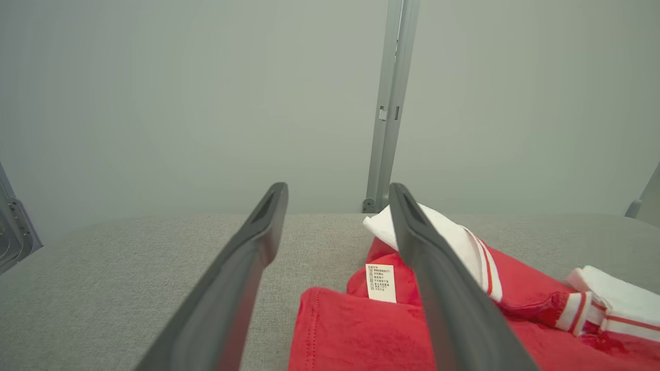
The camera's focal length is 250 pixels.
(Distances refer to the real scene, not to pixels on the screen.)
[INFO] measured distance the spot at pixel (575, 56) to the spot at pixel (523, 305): 78.3 cm
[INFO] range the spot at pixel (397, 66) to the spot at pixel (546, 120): 47.4 cm
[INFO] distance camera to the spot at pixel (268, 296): 25.0 cm
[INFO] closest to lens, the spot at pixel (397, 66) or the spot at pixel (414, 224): the spot at pixel (414, 224)
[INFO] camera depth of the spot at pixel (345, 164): 68.9 cm
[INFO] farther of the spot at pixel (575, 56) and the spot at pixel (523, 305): the spot at pixel (575, 56)
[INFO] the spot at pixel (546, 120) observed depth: 70.3 cm
